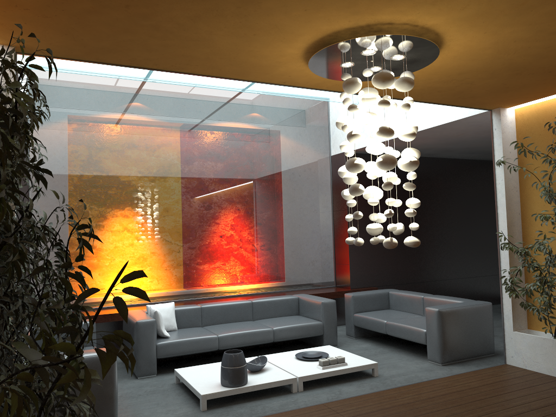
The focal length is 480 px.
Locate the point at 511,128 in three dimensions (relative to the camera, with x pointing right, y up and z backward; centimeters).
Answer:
(277, 94, -571)

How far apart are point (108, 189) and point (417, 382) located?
4.97 m

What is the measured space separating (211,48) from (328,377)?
145 inches

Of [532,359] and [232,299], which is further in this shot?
[232,299]

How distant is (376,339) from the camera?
7107 mm

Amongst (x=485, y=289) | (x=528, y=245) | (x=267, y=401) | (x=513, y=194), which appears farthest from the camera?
(x=485, y=289)

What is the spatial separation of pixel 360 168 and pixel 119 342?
9.08 feet

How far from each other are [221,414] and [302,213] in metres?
4.71

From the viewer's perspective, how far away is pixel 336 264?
8760 millimetres

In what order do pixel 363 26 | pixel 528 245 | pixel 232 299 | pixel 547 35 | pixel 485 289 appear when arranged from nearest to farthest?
1. pixel 363 26
2. pixel 547 35
3. pixel 528 245
4. pixel 232 299
5. pixel 485 289

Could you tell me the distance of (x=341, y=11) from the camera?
3060mm

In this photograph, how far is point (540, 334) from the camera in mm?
5455

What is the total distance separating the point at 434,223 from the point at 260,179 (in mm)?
3572

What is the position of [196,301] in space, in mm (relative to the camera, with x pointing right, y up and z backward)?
(-1276, -1446, -7519)

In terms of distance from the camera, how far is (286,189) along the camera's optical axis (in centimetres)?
848

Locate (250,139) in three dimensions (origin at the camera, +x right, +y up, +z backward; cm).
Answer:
(-47, 117, -823)

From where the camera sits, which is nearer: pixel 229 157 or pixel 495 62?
pixel 495 62

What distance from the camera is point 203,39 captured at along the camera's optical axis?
3.43 meters

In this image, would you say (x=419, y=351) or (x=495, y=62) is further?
(x=419, y=351)

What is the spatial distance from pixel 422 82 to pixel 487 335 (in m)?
3.31

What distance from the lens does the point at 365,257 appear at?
855cm

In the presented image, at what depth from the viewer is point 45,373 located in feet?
2.90

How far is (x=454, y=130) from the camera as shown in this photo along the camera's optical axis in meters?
6.86
